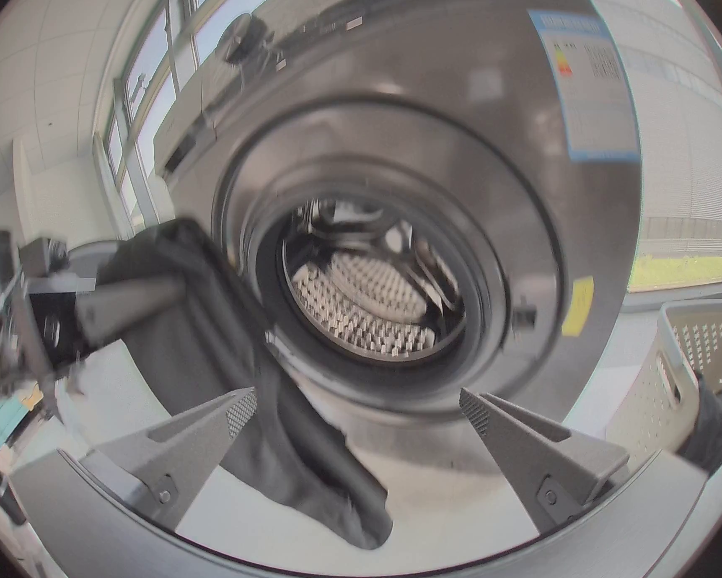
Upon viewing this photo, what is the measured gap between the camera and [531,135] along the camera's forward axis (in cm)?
10.5

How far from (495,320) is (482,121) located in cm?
17.5

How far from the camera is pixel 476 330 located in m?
0.210

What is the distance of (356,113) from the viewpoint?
145 millimetres

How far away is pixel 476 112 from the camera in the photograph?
4.46 inches

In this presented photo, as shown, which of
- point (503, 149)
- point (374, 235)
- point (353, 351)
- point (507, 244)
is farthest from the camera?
point (374, 235)

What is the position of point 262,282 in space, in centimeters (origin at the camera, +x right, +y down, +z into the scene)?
(-15.8, -1.0, 33.2)

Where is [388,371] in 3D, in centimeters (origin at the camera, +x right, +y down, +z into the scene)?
(4.7, 14.2, 36.3)

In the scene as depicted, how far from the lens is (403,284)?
1.855ft

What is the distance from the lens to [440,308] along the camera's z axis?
1.822ft

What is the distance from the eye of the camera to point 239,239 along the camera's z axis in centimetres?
28.4

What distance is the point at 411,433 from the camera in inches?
14.59

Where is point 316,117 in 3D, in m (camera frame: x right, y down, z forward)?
(-0.038, -0.151, 0.157)

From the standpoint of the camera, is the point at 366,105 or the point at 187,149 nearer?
the point at 366,105

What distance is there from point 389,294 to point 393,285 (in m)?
0.030

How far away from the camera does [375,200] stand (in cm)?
18.2

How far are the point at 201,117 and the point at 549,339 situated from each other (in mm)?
464

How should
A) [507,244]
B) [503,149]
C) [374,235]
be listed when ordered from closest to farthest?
[503,149] → [507,244] → [374,235]

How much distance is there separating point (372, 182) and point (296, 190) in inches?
3.24

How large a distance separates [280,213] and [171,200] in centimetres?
28.3

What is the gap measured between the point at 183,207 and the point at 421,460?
715 mm

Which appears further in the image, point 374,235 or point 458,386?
point 374,235
